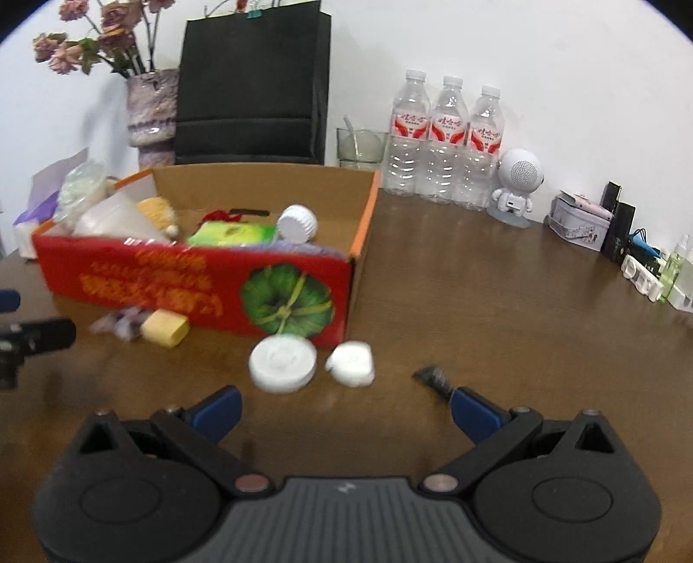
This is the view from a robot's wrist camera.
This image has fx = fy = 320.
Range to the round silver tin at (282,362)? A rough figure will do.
19 centimeters

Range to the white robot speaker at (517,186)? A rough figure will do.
46 centimeters

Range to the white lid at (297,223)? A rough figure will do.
31 centimeters

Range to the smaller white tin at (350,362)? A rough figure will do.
20 centimeters

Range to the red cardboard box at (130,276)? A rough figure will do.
20 centimeters

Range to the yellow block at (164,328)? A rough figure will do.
20 centimeters

